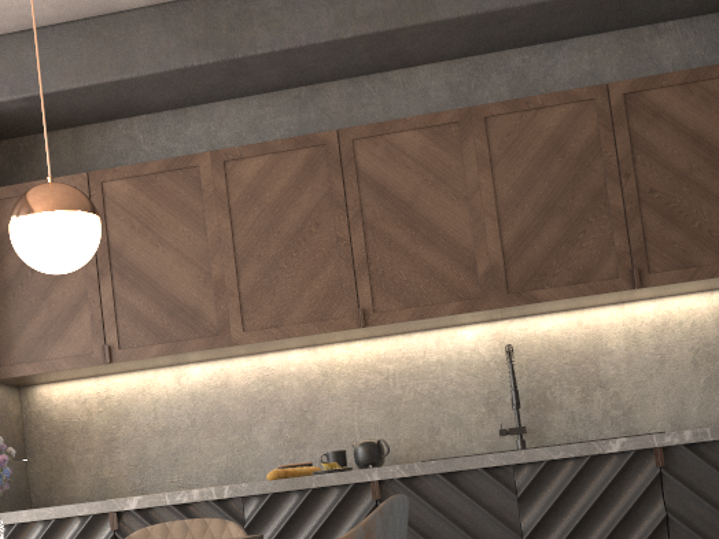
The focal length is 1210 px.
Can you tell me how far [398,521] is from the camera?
2816mm

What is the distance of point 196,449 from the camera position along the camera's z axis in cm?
549

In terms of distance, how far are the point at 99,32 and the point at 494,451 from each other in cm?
252

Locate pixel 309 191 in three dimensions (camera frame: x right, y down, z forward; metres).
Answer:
(-0.22, -0.33, 5.28)

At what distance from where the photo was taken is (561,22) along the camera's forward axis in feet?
17.7

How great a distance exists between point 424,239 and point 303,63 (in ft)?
3.18

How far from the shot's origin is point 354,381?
5460 mm

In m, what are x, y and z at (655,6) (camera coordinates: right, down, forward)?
(1.24, -1.10, 5.37)

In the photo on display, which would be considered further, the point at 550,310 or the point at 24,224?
the point at 550,310

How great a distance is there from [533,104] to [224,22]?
4.44 feet

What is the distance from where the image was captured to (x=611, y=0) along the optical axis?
5.24 meters

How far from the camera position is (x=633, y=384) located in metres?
5.31

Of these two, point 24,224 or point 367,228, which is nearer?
point 24,224

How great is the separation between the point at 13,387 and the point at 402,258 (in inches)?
76.5

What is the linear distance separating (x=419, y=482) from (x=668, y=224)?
1.46 metres

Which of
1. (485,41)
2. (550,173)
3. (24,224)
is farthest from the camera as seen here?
(485,41)

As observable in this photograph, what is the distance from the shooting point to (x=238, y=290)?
5.24 metres

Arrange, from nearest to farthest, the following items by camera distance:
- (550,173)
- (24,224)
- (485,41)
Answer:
(24,224) < (550,173) < (485,41)

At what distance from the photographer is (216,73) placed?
541 cm

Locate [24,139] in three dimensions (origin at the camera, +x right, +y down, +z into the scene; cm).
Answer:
(-162, -63, 586)

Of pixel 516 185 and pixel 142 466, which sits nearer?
pixel 516 185

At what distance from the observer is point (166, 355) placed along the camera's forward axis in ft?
17.2

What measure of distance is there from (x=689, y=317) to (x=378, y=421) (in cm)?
142
